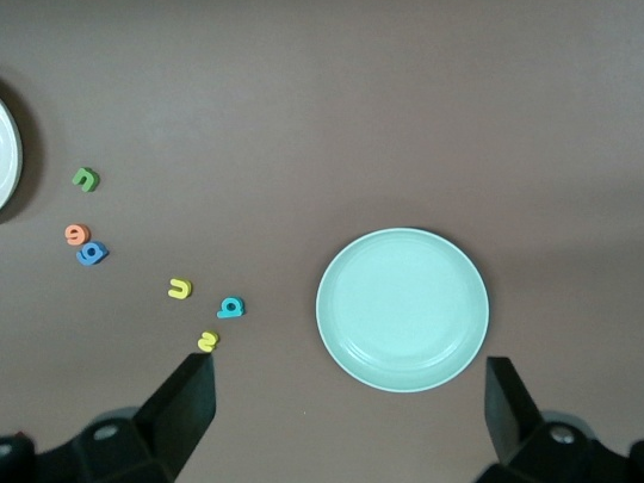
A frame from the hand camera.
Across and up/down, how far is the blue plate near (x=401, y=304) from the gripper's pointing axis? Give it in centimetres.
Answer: Right 3.4 centimetres; down 11.0 centimetres.
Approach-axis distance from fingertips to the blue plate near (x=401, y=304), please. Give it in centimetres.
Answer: 37.3 centimetres.
